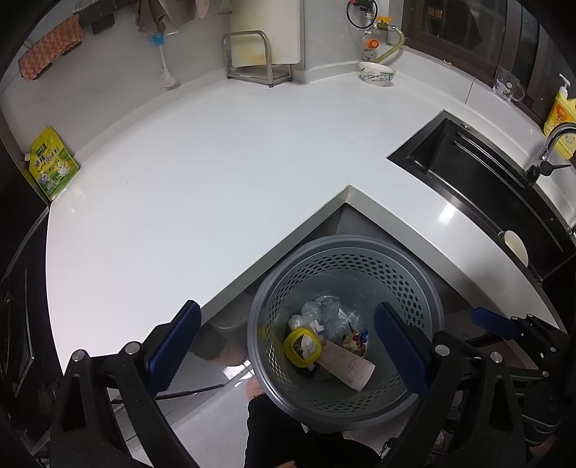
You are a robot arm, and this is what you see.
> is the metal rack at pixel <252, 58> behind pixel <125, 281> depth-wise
Yes
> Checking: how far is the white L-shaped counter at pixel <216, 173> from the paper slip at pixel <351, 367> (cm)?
I get 38.1 centimetres.
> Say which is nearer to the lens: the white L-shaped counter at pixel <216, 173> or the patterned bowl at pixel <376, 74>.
Should be the white L-shaped counter.
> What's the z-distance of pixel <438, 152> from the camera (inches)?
Its depth is about 19.5 inches.
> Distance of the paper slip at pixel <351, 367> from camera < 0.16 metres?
No
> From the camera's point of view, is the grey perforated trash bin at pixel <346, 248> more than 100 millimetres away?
Yes
